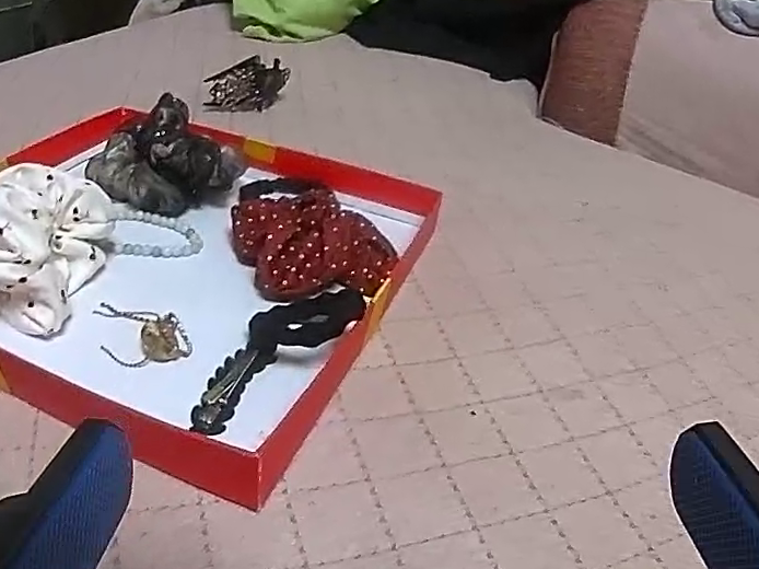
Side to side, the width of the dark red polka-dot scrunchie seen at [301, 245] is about 3 inches.
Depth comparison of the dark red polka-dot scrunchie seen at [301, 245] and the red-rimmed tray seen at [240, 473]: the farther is the dark red polka-dot scrunchie.
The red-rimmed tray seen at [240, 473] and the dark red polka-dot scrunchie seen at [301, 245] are 6 inches apart.
